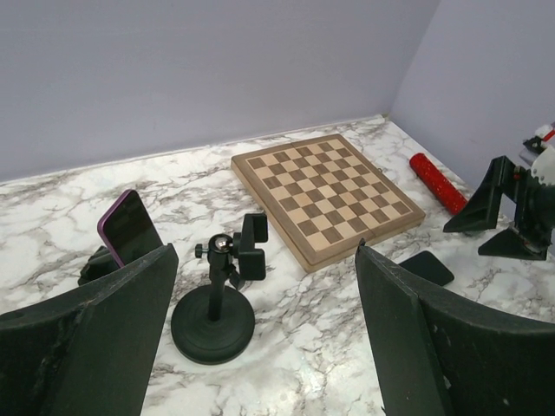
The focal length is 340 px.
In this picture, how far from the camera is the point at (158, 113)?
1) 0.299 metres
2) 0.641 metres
2)
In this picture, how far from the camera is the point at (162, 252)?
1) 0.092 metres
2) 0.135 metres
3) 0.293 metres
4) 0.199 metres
2)
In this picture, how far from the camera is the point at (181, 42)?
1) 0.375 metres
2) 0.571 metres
2)
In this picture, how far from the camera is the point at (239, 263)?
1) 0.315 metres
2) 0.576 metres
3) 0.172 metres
1)
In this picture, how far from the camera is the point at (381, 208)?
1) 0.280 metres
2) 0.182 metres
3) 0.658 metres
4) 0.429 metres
3)
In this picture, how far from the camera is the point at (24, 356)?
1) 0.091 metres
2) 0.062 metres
2)
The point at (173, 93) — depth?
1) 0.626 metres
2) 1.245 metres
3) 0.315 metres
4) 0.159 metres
1)
